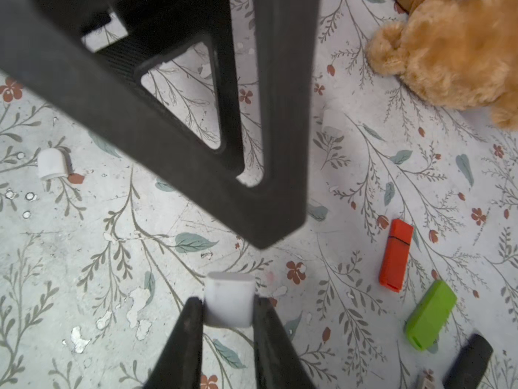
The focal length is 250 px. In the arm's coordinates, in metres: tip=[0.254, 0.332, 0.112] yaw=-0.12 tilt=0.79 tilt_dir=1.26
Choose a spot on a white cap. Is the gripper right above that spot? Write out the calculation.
White cap: pixel (230, 296)
Spot straight below the gripper: (229, 313)
Error right in the image ≈ -0.001 m
Error up in the image ≈ 0.006 m
Image right, in the arm's axes = (cos(yaw), sin(yaw)) = (cos(-0.12), sin(-0.12)) = (0.993, -0.120)
Image up, in the arm's axes = (-sin(yaw), cos(yaw)) = (0.120, 0.993)
Move = error right × image right + error up × image up = -0.001 × (0.993, -0.120) + 0.006 × (0.120, 0.993) = (0.000, 0.006) m
Target = tip + move = (0.254, 0.332) + (0.000, 0.006) = (0.254, 0.338) m
Distance to move = √(0.000² + 0.006²) = 0.006 m
Lined up (within 0.02 m)? 0.006 < 0.02, so yes
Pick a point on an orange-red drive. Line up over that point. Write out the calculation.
Orange-red drive: pixel (397, 255)
Spot straight below the gripper: (229, 313)
Error right in the image ≈ 0.162 m
Error up in the image ≈ 0.021 m
Image right, in the arm's axes = (cos(yaw), sin(yaw)) = (cos(-0.12), sin(-0.12)) = (0.993, -0.120)
Image up, in the arm's axes = (-sin(yaw), cos(yaw)) = (0.120, 0.993)
Move = error right × image right + error up × image up = 0.162 × (0.993, -0.120) + 0.021 × (0.120, 0.993) = (0.163, 0.001) m
Target = tip + move = (0.254, 0.332) + (0.163, 0.001) = (0.417, 0.333) m
Distance to move = √(0.163² + 0.001²) = 0.163 m
Lined up to begin with (within 0.02 m)? 0.163 ≥ 0.02, so no
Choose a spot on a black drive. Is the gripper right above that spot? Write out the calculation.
Black drive: pixel (468, 365)
Spot straight below the gripper: (229, 313)
Error right in the image ≈ 0.215 m
Error up in the image ≈ -0.058 m
Image right, in the arm's axes = (cos(yaw), sin(yaw)) = (cos(-0.12), sin(-0.12)) = (0.993, -0.120)
Image up, in the arm's axes = (-sin(yaw), cos(yaw)) = (0.120, 0.993)
Move = error right × image right + error up × image up = 0.215 × (0.993, -0.120) + (-0.058) × (0.120, 0.993) = (0.207, -0.083) m
Target = tip + move = (0.254, 0.332) + (0.207, -0.083) = (0.461, 0.249) m
Distance to move = √(0.207² + (-0.083)²) = 0.223 m
Lined up (within 0.02 m)? 0.223 ≥ 0.02, so no
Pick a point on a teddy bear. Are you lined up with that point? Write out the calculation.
Teddy bear: pixel (476, 29)
Spot straight below the gripper: (229, 313)
Error right in the image ≈ 0.196 m
Error up in the image ≈ 0.177 m
Image right, in the arm's axes = (cos(yaw), sin(yaw)) = (cos(-0.12), sin(-0.12)) = (0.993, -0.120)
Image up, in the arm's axes = (-sin(yaw), cos(yaw)) = (0.120, 0.993)
Move = error right × image right + error up × image up = 0.196 × (0.993, -0.120) + 0.177 × (0.120, 0.993) = (0.216, 0.152) m
Target = tip + move = (0.254, 0.332) + (0.216, 0.152) = (0.470, 0.484) m
Distance to move = √(0.216² + 0.152²) = 0.264 m
Lined up (within 0.02 m)? 0.264 ≥ 0.02, so no
